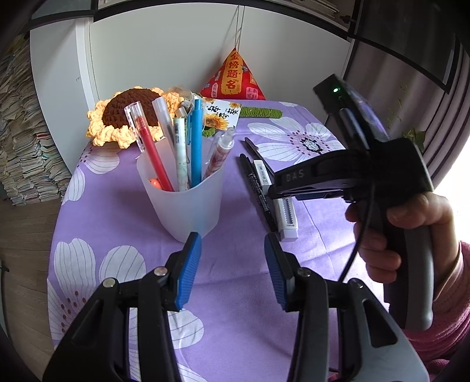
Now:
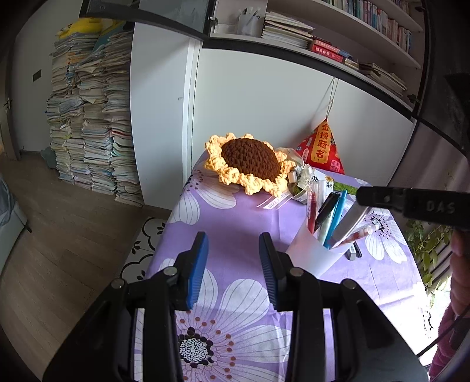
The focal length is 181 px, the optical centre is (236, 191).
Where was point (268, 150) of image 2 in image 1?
[146, 94]
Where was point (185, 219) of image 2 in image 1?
[72, 196]
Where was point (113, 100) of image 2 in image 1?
[29, 107]
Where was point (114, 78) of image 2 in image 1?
[24, 87]
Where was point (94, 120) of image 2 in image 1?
[20, 134]
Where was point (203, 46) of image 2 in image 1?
[94, 20]
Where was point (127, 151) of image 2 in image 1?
[54, 150]
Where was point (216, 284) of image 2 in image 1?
[94, 258]
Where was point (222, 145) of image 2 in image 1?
[105, 108]
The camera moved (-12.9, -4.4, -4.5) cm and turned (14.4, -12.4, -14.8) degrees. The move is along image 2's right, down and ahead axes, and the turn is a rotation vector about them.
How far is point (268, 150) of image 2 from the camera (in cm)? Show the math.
In image 1: (146, 94)
Lens distortion: too large to triangulate
Depth ≈ 38.0 cm
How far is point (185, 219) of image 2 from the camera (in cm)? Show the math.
In image 1: (72, 196)
Lens distortion: too large to triangulate
Depth ≈ 29.7 cm
